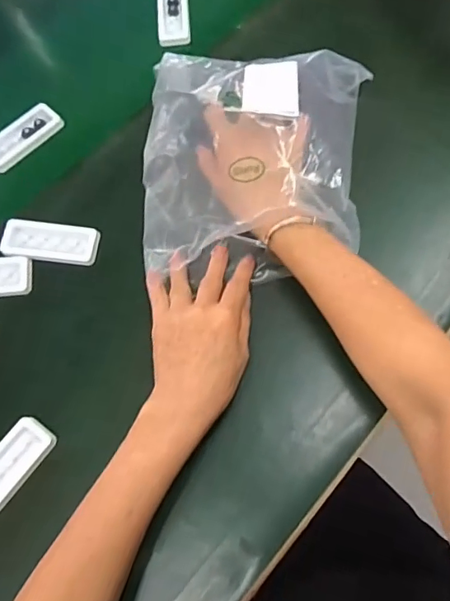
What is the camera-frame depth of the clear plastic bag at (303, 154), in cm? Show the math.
Edges: (257, 60), (257, 283)
Physical span parallel to the image plane ≈ 21.2 cm
Apparent span = 283 − 60 = 223 px
Focal length ≈ 490 px
Distance from the camera = focal length × physical span / apparent span = 490 × 21.2 / 223 = 46.6 cm
